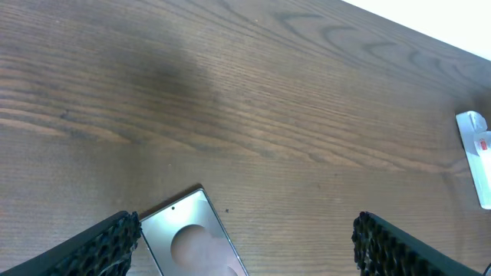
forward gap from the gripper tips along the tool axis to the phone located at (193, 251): 114mm.
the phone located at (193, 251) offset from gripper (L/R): 57mm to the left.
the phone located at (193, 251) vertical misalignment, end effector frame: 153mm down.
